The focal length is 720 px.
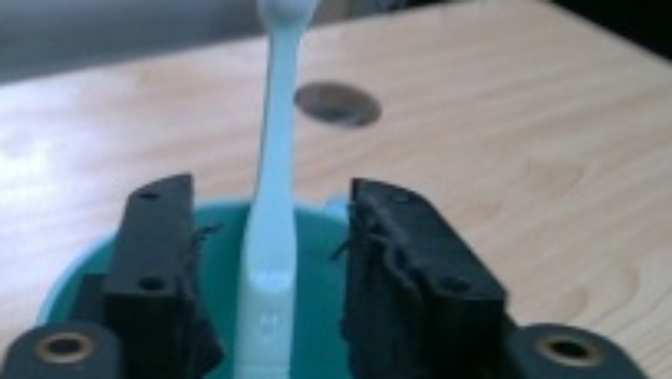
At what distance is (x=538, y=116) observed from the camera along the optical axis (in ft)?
1.433

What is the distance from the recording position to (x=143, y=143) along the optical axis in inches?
13.23

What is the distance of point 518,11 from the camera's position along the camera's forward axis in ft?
1.846

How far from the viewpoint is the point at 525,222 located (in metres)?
0.348

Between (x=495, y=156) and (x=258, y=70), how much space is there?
139 millimetres

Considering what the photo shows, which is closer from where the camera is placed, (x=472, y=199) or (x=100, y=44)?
(x=472, y=199)

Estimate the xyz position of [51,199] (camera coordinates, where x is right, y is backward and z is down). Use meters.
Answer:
(-0.122, -0.291, 0.004)

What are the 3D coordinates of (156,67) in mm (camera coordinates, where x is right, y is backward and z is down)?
(-102, -397, -69)

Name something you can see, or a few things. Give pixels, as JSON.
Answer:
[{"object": "pale toothbrush", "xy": [271, 179]}]

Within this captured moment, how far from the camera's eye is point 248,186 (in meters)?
0.325

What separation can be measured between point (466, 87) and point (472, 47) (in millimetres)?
60

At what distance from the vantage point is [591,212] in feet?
1.203

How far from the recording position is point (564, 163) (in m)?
0.400

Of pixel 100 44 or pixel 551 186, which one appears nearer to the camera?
pixel 551 186

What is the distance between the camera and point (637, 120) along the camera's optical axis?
45.6 centimetres

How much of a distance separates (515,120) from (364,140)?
3.90 inches

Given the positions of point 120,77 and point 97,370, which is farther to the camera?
point 120,77

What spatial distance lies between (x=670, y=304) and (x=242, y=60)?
9.87 inches
